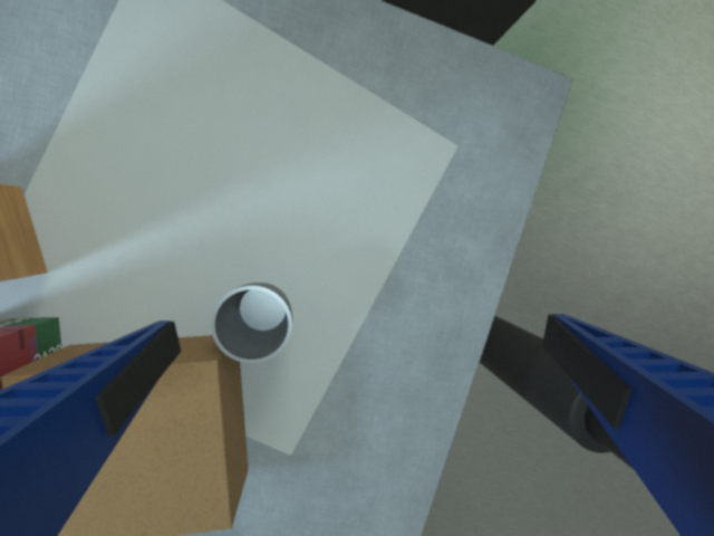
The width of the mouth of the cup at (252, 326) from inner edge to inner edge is 58 mm.
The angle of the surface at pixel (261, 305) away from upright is 90 deg.
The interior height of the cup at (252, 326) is 61 mm.
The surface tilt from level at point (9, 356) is 90 deg.
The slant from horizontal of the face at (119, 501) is 0 deg.
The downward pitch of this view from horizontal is 81 deg.
